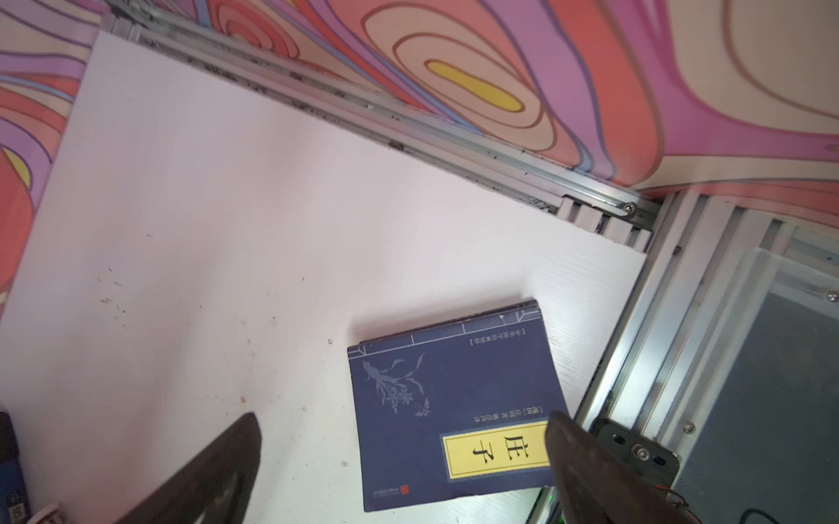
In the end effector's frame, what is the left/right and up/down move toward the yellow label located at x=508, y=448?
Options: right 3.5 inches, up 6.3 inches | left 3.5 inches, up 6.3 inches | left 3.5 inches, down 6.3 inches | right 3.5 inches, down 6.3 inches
right 3.5 inches, down 6.3 inches

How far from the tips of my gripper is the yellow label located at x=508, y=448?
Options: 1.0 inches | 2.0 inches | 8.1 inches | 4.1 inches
8.1 inches

